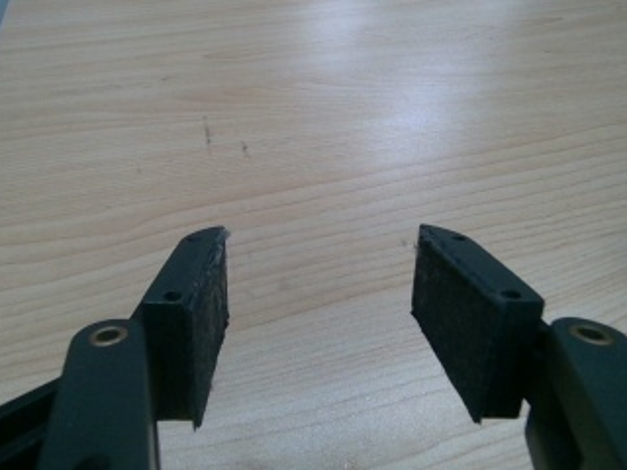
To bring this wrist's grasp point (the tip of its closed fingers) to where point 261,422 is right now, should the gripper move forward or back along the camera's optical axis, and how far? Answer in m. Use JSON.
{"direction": "forward", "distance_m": 0.042}

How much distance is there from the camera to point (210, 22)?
356mm

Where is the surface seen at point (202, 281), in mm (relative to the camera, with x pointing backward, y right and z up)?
(-81, -22, -9)

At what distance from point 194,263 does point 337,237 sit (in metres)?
0.134

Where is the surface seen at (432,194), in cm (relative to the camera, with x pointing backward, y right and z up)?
(-23.9, 6.4, 2.2)

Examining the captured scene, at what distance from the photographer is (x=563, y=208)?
0.785 ft

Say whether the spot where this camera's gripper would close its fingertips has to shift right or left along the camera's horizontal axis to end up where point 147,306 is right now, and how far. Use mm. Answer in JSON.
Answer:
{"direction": "left", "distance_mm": 29}

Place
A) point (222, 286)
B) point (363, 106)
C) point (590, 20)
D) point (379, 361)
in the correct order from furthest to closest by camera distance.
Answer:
point (590, 20), point (363, 106), point (379, 361), point (222, 286)

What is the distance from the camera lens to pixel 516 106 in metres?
0.301

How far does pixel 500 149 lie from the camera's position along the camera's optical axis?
26.9cm

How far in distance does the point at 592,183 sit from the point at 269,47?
0.240 metres

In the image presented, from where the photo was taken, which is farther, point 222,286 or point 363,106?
point 363,106

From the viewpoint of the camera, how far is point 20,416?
0.060 m

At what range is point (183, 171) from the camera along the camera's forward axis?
0.237m

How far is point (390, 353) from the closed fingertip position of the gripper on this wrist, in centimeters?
8.3

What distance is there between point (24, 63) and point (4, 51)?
0.094ft

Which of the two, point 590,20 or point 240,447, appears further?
point 590,20

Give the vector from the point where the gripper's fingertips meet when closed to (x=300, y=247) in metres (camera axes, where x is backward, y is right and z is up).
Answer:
(-0.095, -0.008, 0.000)

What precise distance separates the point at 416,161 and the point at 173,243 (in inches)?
5.80

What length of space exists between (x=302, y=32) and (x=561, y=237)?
0.251 metres

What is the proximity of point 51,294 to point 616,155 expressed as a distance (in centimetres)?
32.3

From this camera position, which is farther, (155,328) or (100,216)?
(100,216)

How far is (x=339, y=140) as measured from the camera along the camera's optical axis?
264 millimetres

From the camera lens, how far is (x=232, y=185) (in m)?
0.233

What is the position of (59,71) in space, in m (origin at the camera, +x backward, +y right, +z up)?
(-0.296, -0.187, 0.121)

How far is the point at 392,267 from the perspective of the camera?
20.5 cm

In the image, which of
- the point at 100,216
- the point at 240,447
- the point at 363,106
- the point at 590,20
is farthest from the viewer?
the point at 590,20
